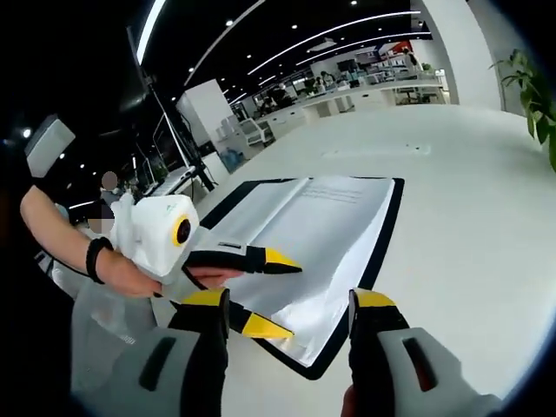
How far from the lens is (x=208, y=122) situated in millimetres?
3784

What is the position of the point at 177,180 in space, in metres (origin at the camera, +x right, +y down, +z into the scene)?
(-0.384, -0.114, 0.566)

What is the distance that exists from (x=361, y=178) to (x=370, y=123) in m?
0.429

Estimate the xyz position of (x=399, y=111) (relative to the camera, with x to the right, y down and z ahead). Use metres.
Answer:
(0.498, -0.441, 0.600)

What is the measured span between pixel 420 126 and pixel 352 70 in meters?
5.478

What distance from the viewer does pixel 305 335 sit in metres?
0.143

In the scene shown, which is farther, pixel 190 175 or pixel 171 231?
pixel 190 175

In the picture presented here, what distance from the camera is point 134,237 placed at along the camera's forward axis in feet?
0.365

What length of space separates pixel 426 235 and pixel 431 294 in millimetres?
79

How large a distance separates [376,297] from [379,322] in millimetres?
21

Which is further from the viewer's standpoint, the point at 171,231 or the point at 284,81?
the point at 284,81

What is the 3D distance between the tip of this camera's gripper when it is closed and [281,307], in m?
0.068

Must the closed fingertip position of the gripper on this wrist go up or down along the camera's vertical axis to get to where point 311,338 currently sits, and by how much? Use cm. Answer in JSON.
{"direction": "down", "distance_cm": 5.5}

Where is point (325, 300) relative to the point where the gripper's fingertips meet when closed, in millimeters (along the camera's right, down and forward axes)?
(36, 25, 39)

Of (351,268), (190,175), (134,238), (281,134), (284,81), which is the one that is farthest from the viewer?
(284,81)

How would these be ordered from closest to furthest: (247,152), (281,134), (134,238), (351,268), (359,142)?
(134,238) < (351,268) < (359,142) < (281,134) < (247,152)

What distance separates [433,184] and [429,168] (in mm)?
58

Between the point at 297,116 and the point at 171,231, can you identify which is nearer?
the point at 171,231

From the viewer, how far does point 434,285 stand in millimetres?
126

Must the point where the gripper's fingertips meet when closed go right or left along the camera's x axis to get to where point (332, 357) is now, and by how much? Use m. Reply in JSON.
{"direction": "right", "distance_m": 0.038}

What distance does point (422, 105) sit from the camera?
1.892 ft

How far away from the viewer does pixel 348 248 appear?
0.209m

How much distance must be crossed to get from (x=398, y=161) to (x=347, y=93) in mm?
2282

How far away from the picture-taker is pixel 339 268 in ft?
0.631

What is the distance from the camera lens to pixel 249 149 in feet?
11.765

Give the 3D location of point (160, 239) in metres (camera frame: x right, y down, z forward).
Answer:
(-0.095, 0.021, 0.115)

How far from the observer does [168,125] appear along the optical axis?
19.71 inches
